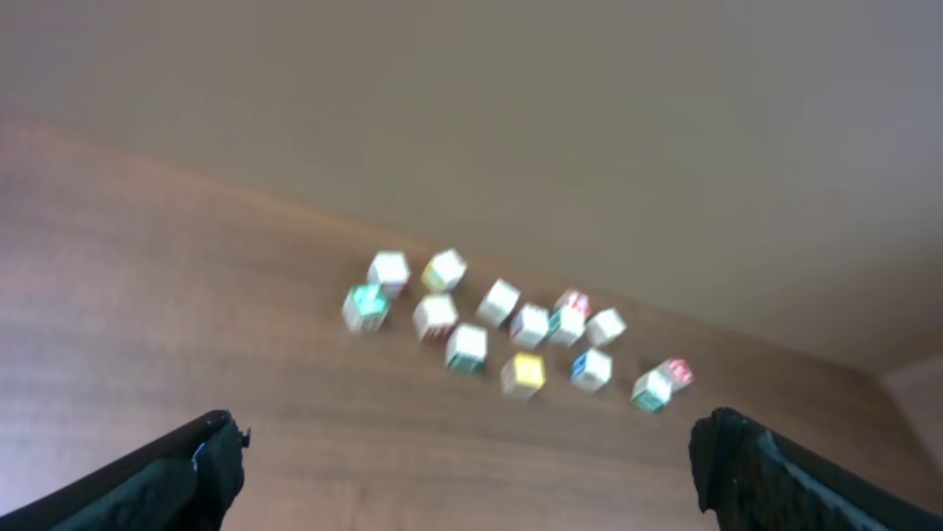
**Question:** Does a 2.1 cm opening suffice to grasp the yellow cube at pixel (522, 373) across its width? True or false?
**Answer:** False

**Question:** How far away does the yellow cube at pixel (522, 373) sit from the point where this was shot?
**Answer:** 47.3 cm

